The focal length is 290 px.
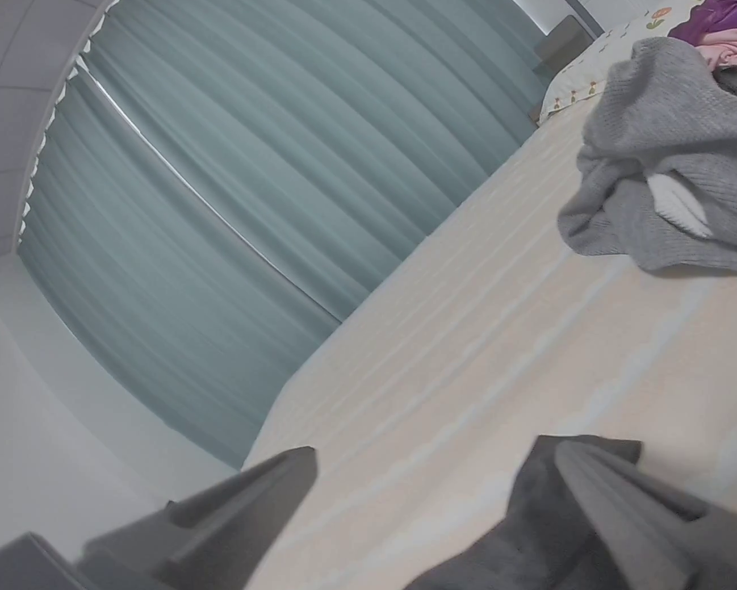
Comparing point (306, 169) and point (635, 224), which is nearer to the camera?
point (635, 224)

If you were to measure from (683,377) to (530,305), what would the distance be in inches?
6.26

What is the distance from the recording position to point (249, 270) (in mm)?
1471

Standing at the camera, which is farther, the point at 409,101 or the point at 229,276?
the point at 229,276

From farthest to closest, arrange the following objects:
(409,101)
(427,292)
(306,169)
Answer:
(306,169) > (409,101) > (427,292)

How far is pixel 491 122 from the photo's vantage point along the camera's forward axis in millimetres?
1132

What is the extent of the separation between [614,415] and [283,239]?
142.8cm

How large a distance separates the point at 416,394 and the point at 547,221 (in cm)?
27.4

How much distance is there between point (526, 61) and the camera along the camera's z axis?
1.033m

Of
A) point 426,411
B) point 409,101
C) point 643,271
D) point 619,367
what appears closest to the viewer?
point 619,367

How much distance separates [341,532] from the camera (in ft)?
0.758

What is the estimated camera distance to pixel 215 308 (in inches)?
61.96

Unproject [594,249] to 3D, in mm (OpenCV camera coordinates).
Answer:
(195, -43, 207)

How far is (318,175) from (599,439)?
1.369 meters

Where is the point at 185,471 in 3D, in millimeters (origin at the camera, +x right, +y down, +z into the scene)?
(-1399, 1247, 1831)

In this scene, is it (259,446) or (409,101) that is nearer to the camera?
(259,446)

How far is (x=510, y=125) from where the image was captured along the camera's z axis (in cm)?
114.0

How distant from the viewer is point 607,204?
0.191 metres

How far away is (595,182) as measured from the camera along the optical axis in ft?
0.641

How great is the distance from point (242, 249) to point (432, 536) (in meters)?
1.496

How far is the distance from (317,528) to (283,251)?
1283 millimetres

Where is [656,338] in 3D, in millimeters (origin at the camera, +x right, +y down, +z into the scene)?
(160, 24, 114)

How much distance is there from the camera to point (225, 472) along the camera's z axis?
2017 millimetres
